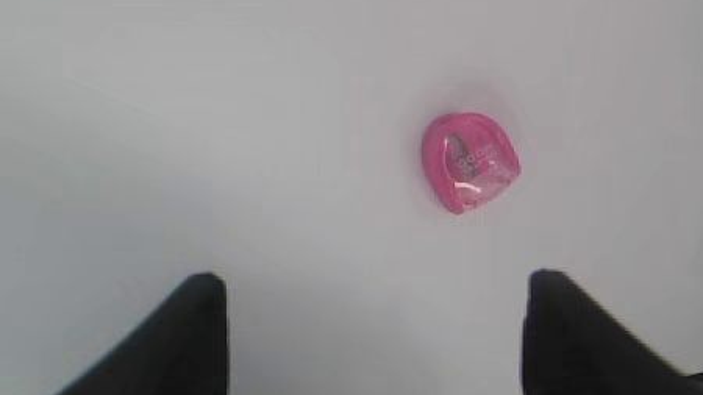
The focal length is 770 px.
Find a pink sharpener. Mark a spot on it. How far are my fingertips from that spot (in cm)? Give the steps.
Where the fingertips would meet: at (378, 327), depth ~ 12.0 cm
Pink sharpener: at (467, 155), depth ~ 32.2 cm
Forward = object depth - fingertip depth = 32.2 - 12.0 = 20.2 cm
Right of the fingertips ~ 4.1 cm
Down from the fingertips ~ -1.9 cm
Straight-line distance = sqrt(forward**2 + right**2 + down**2) = sqrt(20.2**2 + 4.1**2 + (-1.9)**2) = 20.7 cm
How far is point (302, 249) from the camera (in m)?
0.315
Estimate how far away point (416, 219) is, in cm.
33.0
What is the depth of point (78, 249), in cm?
28.8
